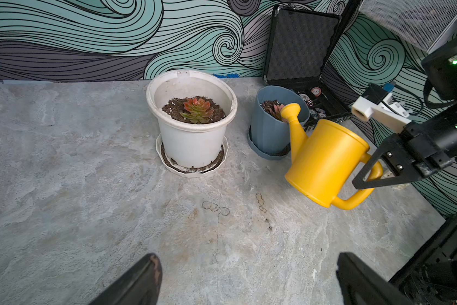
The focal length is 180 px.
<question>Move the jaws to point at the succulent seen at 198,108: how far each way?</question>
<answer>Approximately 10.3 cm left and 0.2 cm up.</answer>
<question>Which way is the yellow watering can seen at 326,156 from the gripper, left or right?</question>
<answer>Easy: right.</answer>
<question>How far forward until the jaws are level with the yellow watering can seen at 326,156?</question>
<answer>20.7 cm forward.</answer>
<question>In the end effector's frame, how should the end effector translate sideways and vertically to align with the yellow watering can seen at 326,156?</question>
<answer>It's 12.7 cm right and 4.6 cm down.</answer>
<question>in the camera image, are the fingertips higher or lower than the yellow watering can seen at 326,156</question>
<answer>The fingertips are lower in the camera image.</answer>
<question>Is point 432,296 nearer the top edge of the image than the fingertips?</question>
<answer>No.</answer>
